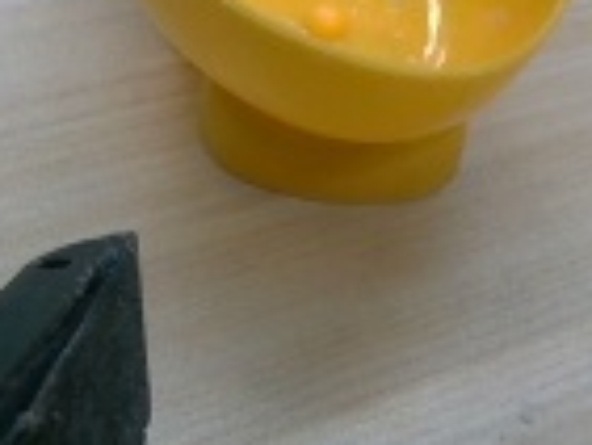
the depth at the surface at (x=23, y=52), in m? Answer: 0.189 meters.
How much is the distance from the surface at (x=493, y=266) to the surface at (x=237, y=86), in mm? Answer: 62 millimeters.
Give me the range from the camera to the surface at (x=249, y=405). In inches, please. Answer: 5.8 inches.
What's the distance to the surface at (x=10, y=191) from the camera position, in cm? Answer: 16.9 centimeters.
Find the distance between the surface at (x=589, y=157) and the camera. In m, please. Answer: 0.188 meters.
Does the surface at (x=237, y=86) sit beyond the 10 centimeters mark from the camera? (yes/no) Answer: Yes.
